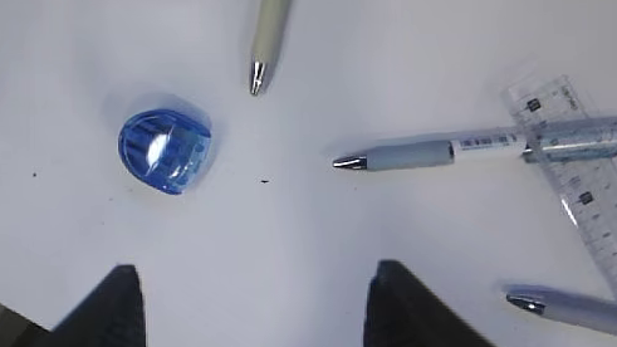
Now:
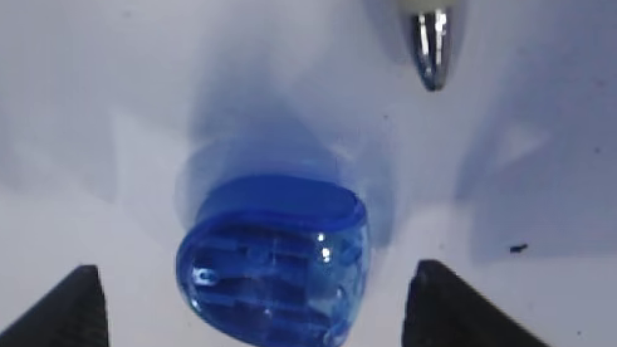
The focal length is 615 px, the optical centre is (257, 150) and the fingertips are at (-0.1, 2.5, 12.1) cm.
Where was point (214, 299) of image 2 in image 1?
[132, 152]
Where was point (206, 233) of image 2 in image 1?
[142, 117]
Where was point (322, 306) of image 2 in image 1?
[178, 169]
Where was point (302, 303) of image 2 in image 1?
[170, 165]
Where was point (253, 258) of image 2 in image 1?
[156, 138]
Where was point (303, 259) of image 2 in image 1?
[178, 145]
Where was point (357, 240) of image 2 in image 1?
[204, 143]
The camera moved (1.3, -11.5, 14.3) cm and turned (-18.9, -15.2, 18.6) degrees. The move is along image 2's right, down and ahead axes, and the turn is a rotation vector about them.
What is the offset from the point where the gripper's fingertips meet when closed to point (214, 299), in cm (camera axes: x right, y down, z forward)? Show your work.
Same point in image 1: (132, 152)
Lens distortion: small
With the camera's turn undone = (132, 152) rotated by (18.9, 15.2, -18.6) degrees = (267, -39)
Parallax in y = -39 - 299 = -338 px
Pixels from centre = -39 - 150 = -189 px
Depth = (focal length × move down - pixels from centre × move ahead) / parallax = (615 × (-11.5) - (-189) × 14.3) / (-338) = (-7072.5 - (-2702.7)) / (-338) = -4369.8 / (-338) = 12.9 cm
Right of the camera = (x - centre x) × depth / focal length = (214 - 257) × 12.9 / 615 = -0.9 cm
Down from the camera = (y - centre y) × depth / focal length = (299 - 150) × 12.9 / 615 = 3.1 cm
Offset = (right, down, depth) - fingertips = (-0.9, 3.1, 12.9) - (-0.1, 2.5, 12.1) = (-0.8, 0.6, 0.8) cm
Would closing now pinch that exact spot? yes
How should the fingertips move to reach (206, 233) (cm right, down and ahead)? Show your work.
Same point in image 1: (142, 117)
Lens distortion: small
With the camera's turn undone = (142, 117) rotated by (18.9, 15.2, -18.6) degrees = (264, -78)
Parallax in y = -78 - 233 = -311 px
Pixels from centre = -78 - 150 = -228 px
Depth = (focal length × move down - pixels from centre × move ahead) / parallax = (615 × (-11.5) - (-228) × 14.3) / (-311) = (-7072.5 - (-3260.4)) / (-311) = -3812.1 / (-311) = 12.3 cm
Right of the camera = (x - centre x) × depth / focal length = (206 - 257) × 12.3 / 615 = -1.0 cm
Down from the camera = (y - centre y) × depth / focal length = (233 - 150) × 12.3 / 615 = 1.7 cm
Offset = (right, down, depth) - fingertips = (-1.0, 1.7, 12.3) - (-0.1, 2.5, 12.1) = (-0.9, -0.8, 0.2) cm
Would closing now pinch that exact spot? maybe
